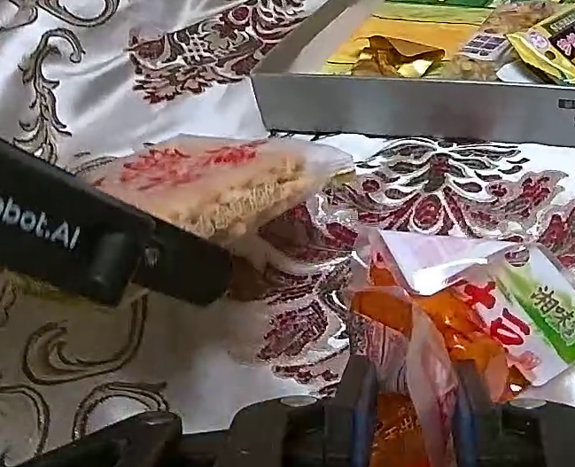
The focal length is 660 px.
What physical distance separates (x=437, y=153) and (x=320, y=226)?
7.1 cm

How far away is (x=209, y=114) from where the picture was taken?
39.8 cm

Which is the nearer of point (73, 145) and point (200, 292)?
point (200, 292)

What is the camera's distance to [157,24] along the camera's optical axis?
1.698 ft

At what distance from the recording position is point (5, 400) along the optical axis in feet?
0.748

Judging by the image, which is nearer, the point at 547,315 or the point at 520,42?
the point at 547,315

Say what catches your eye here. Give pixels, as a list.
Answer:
- orange snack packet (460, 323)

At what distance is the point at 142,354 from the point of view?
0.804ft

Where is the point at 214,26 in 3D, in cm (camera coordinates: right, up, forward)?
(-5.8, 15.3, 47.9)

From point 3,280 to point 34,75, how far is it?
172 mm

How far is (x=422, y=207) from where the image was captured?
0.923 feet

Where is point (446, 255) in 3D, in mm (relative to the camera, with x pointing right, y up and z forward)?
(42, -6, 174)

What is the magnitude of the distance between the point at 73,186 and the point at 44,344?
14.6 cm

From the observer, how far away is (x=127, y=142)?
0.378 m

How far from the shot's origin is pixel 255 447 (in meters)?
0.084

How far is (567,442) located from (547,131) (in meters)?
0.251

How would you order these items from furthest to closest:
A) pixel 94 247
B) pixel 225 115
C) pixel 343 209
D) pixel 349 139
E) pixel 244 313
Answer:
pixel 225 115 → pixel 349 139 → pixel 343 209 → pixel 244 313 → pixel 94 247

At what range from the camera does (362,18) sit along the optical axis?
48.9 cm
